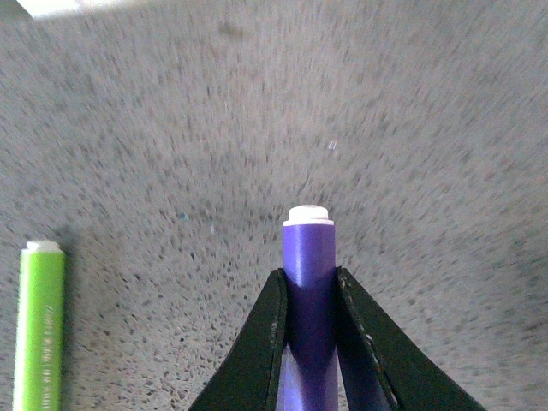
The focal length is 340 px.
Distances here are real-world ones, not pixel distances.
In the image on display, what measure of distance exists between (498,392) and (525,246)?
2.58 inches

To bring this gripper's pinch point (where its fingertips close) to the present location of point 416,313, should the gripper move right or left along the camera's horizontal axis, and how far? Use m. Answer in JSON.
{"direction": "right", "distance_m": 0.054}

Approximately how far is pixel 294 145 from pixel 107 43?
121mm

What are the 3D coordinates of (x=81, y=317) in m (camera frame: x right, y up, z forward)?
(-0.087, -0.048, 0.153)

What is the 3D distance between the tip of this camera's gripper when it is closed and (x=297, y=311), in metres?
0.016

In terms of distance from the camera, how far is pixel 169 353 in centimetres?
14.8

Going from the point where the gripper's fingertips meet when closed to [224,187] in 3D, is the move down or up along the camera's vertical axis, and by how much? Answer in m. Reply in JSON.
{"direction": "up", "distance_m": 0.033}

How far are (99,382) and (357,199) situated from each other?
0.464ft

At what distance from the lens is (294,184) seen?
0.547 feet

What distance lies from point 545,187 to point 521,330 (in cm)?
6.9

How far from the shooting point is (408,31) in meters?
0.188

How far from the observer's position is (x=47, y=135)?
176 millimetres

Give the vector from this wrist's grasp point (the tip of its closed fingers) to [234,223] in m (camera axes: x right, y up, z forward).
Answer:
(-0.028, 0.015, 0.060)

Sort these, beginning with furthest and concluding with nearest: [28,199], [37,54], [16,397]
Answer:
[37,54] → [28,199] → [16,397]

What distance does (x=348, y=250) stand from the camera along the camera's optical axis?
15.8 centimetres

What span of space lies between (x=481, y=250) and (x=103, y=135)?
19.4 centimetres

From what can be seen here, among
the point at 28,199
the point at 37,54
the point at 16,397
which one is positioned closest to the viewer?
the point at 16,397

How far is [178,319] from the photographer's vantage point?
15.2 cm

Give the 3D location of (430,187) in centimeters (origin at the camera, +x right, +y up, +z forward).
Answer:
(7.6, 1.1, 16.5)

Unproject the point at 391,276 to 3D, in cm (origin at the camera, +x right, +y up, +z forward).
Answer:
(5.4, -3.0, 15.5)

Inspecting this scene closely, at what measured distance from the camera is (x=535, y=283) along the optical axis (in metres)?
0.153

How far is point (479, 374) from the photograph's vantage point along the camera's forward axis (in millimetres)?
144

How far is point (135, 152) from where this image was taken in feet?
0.565

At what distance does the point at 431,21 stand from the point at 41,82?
21.7 centimetres

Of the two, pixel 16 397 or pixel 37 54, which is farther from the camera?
pixel 37 54

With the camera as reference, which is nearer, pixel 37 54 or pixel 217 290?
pixel 217 290
